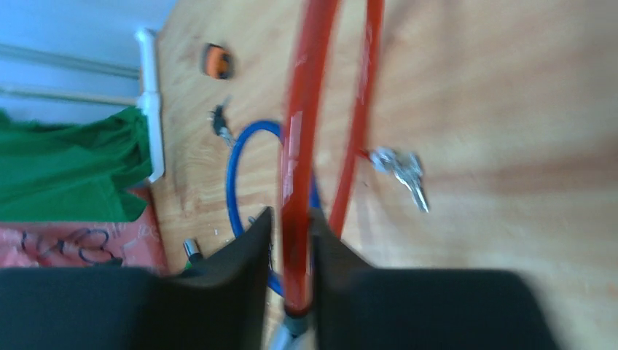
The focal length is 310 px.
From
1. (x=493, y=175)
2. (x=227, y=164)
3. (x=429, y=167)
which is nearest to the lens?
(x=493, y=175)

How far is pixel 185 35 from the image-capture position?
60.7cm

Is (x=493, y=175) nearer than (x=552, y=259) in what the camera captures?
No

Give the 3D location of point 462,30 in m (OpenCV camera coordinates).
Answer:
(0.101, -0.092, 0.200)

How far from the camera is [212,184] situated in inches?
19.93

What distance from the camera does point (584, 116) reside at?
15.5 cm

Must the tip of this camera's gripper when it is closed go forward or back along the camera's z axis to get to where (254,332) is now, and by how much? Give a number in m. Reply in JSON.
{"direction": "back", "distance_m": 0.076}

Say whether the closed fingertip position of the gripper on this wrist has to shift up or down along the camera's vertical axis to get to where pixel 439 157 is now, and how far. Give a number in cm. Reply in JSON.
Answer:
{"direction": "up", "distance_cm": 3.0}

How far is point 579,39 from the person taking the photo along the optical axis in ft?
0.51

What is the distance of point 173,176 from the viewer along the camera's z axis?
66.5cm

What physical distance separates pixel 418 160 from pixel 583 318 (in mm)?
122

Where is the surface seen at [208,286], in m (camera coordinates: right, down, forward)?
(-0.013, 0.015, 0.041)

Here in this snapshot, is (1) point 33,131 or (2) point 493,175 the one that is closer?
(2) point 493,175

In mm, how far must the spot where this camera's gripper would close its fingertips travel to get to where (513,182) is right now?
129

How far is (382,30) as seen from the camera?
9.77 inches

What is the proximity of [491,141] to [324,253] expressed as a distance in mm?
151

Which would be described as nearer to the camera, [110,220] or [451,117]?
[451,117]

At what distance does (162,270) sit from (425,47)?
0.69m

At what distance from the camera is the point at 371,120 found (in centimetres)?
25.8

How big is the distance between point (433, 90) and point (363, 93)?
5.9cm

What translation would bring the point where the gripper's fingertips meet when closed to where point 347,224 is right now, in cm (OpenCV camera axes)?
(4.2, 2.6, 12.9)

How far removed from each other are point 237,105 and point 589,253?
392 mm

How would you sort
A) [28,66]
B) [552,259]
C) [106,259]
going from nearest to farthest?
[552,259] < [106,259] < [28,66]

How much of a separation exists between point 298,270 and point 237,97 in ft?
1.18

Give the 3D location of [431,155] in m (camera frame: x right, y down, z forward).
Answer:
(0.087, -0.012, 0.217)

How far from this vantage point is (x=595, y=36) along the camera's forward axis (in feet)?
0.50

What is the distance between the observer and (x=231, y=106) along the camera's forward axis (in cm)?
45.3
